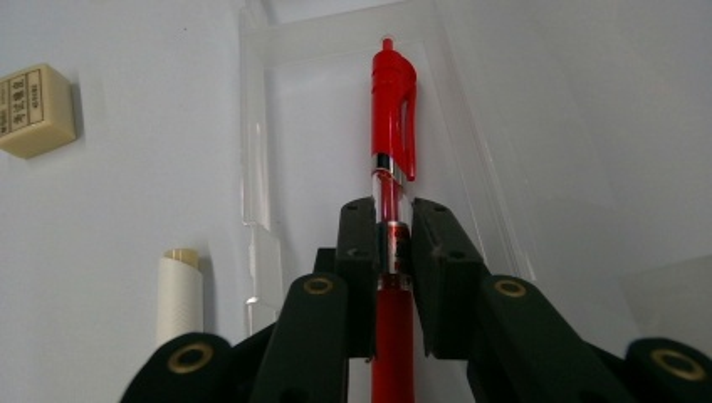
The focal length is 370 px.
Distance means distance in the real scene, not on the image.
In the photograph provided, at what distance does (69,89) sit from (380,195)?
150mm

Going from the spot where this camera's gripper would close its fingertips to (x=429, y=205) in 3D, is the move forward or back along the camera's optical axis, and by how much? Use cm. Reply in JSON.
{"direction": "back", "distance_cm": 2.2}

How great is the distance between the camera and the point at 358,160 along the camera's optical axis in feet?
0.425

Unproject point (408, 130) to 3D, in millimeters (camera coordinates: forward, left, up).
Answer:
(110, -16, 21)

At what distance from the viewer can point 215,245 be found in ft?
0.407

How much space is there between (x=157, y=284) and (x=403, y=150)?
92mm

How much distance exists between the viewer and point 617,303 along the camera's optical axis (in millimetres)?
104

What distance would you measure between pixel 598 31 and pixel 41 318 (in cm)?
22.5

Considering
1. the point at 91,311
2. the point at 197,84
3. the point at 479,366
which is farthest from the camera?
the point at 197,84

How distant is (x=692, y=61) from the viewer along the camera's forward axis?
0.426 ft

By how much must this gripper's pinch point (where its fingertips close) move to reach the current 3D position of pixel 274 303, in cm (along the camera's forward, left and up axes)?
(0.2, 3.4, -2.6)

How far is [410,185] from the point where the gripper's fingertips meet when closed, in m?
0.016

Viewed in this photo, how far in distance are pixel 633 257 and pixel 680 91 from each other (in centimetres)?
6.5

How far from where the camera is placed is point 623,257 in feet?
0.355

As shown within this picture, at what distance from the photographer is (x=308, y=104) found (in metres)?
0.141

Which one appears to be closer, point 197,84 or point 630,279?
point 630,279

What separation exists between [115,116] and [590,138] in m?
0.182

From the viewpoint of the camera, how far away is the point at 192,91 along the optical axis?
0.150 m

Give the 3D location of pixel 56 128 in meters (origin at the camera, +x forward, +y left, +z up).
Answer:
(0.139, 0.115, 0.028)

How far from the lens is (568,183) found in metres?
0.118

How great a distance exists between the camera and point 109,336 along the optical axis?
117 millimetres

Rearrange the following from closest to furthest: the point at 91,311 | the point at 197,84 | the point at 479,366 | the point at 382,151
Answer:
1. the point at 479,366
2. the point at 382,151
3. the point at 91,311
4. the point at 197,84

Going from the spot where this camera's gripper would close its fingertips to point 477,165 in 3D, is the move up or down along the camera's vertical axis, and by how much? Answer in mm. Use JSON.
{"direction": "up", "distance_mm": 19}

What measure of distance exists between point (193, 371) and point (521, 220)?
0.101 meters

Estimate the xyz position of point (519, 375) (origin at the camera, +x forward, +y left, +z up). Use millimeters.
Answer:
(50, -23, -24)

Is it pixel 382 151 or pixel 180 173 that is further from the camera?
pixel 180 173
